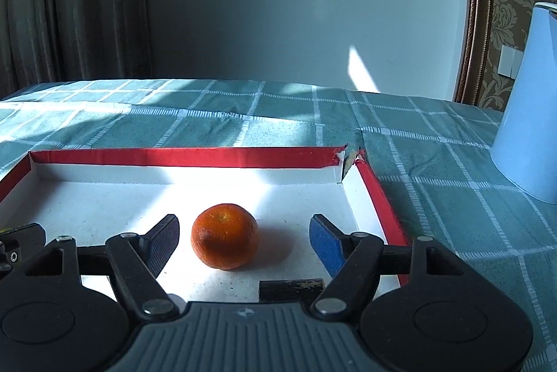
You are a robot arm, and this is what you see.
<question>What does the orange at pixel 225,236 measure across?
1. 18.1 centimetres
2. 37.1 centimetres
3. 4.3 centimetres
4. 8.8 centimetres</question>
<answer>3</answer>
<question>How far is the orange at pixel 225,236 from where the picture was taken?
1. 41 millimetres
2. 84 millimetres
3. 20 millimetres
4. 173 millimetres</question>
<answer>4</answer>
